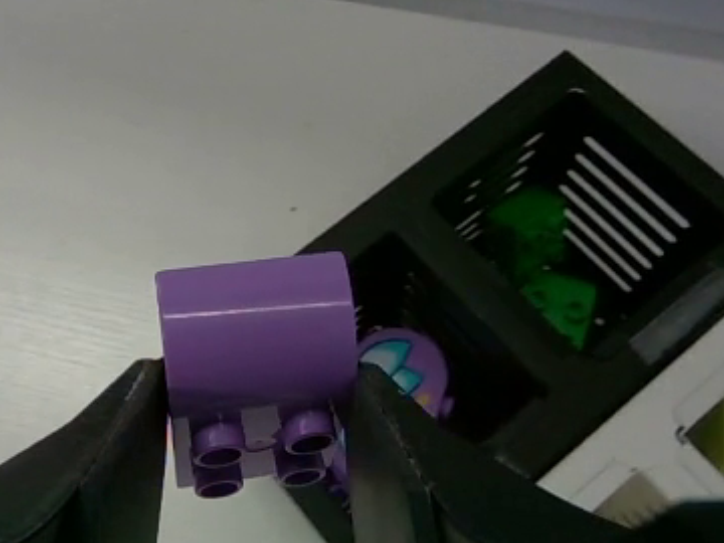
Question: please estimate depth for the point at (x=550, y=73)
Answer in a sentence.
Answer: The camera sees the point at (x=550, y=73) at a depth of 12.2 inches.

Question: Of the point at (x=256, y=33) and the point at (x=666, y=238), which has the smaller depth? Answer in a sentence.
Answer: Between the point at (x=666, y=238) and the point at (x=256, y=33), the nearer to the camera turns out to be the point at (x=666, y=238).

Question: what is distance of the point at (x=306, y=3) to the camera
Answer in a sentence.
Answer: From the lens, the point at (x=306, y=3) is about 19.0 inches away.

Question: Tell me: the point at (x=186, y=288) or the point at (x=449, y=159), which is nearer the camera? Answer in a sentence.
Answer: Depth-wise, of the point at (x=186, y=288) and the point at (x=449, y=159), the nearer is the point at (x=186, y=288).

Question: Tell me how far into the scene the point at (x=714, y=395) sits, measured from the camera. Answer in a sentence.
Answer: The depth of the point at (x=714, y=395) is 10.4 inches.

